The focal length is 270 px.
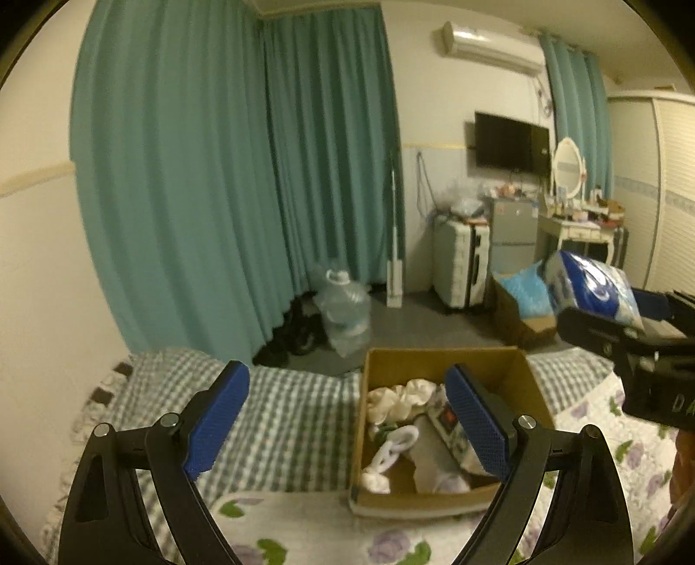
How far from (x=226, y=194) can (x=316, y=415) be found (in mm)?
1077

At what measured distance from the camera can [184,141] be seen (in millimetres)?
713

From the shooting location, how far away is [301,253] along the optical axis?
1954mm

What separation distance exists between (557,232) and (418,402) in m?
1.885

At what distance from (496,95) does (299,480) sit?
7.604ft

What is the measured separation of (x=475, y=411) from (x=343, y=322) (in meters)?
1.371

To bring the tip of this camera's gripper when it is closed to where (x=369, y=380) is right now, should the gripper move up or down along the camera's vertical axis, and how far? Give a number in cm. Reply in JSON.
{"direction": "down", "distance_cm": 7.7}

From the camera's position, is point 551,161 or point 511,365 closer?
point 511,365

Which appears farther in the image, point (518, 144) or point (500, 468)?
point (518, 144)

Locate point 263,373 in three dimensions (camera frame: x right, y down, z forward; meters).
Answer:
(-0.138, 0.139, 0.430)

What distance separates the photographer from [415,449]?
26.0 centimetres

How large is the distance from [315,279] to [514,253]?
1.430 m

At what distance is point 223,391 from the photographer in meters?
0.084

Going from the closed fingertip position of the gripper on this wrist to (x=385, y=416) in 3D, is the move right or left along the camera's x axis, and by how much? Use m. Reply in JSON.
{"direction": "right", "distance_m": 0.049}

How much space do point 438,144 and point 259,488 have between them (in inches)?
78.52

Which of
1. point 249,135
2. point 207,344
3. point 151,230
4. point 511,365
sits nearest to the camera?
point 511,365

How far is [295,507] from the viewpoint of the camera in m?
0.211

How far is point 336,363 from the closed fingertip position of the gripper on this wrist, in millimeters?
1348

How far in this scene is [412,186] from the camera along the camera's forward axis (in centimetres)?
174.3

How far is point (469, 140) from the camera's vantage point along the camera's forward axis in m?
1.543

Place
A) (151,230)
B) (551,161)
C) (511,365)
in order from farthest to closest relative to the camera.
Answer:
(551,161) → (151,230) → (511,365)

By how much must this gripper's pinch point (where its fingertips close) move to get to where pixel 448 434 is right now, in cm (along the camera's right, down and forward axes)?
(11.5, 12.2, 12.0)

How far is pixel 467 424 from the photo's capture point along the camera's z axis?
8.4cm

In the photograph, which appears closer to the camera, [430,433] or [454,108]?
[430,433]

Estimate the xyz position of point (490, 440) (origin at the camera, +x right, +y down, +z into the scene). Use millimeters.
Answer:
(47, 48, 68)

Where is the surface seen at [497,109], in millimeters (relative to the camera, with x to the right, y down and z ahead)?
(1125, -1346, 1395)

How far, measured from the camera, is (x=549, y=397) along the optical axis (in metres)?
0.301
